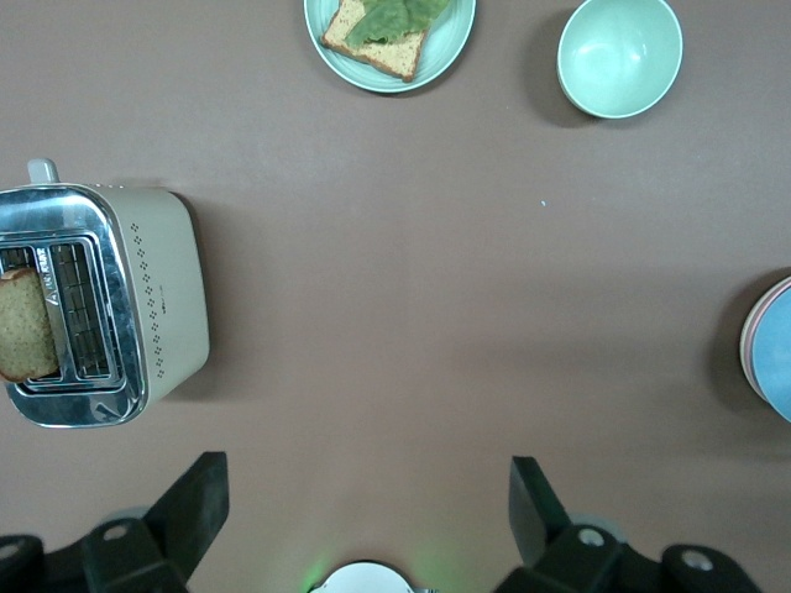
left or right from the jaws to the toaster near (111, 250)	Left.
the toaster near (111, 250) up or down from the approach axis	Up.
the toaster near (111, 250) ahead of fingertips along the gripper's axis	0.31 metres.
